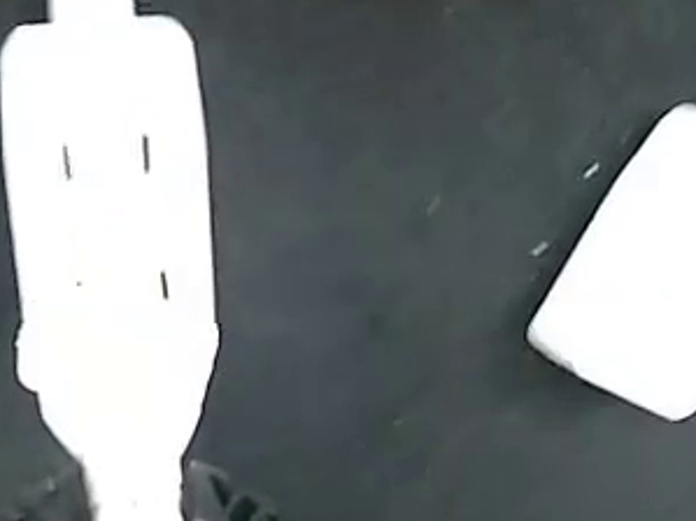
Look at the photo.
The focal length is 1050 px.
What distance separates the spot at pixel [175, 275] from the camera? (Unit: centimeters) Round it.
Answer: 14 centimeters.
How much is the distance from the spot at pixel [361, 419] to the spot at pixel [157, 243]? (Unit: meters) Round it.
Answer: 0.08 meters.
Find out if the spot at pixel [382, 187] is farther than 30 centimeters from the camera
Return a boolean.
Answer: False
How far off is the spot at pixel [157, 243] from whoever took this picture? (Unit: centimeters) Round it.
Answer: 14 centimeters.
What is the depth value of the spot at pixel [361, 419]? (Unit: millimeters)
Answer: 207 millimeters.
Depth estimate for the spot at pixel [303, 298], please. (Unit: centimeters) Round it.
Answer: 20 centimeters.
